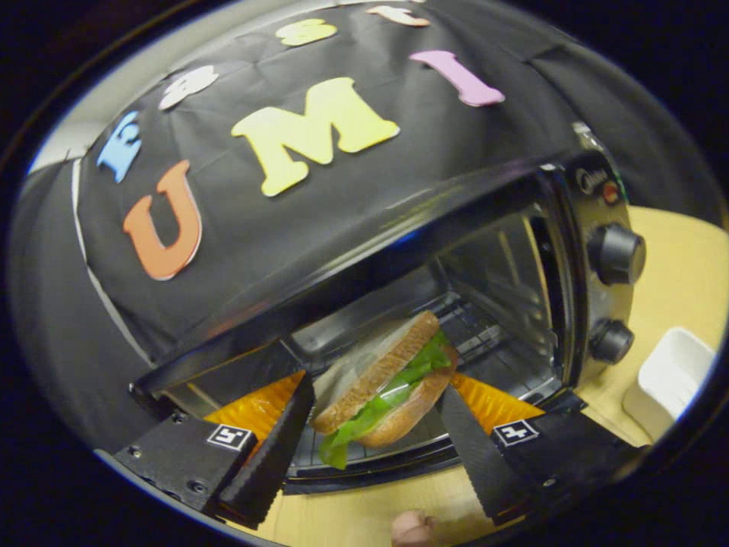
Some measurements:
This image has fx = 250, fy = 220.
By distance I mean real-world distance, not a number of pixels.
the spot at pixel (295,311) to the spot at pixel (231,326) dist ... 0.032 meters
deeper of the spot at pixel (498,147) and the spot at pixel (231,326) ... the spot at pixel (498,147)
true distance the spot at pixel (536,314) to the spot at pixel (307,152) ... 0.569 meters
viewer distance to the spot at pixel (295,311) ... 0.091 meters
the spot at pixel (546,234) distance from viewpoint ... 0.090 meters
